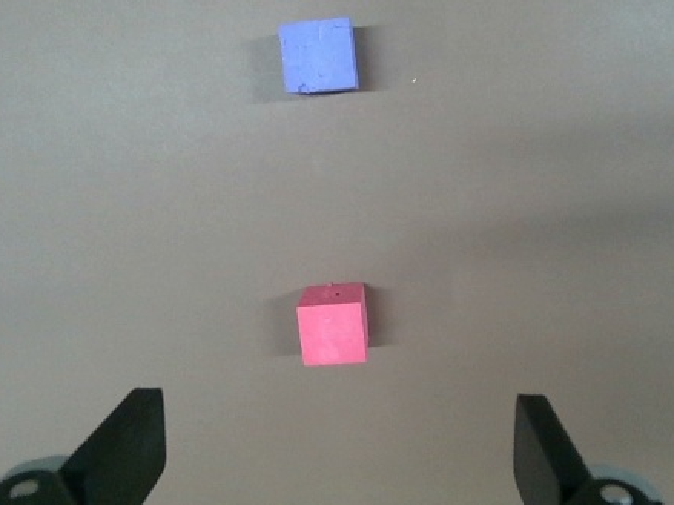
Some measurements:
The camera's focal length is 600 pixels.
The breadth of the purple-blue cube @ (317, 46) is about 6.1 centimetres.
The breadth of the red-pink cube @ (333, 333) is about 6.1 centimetres.
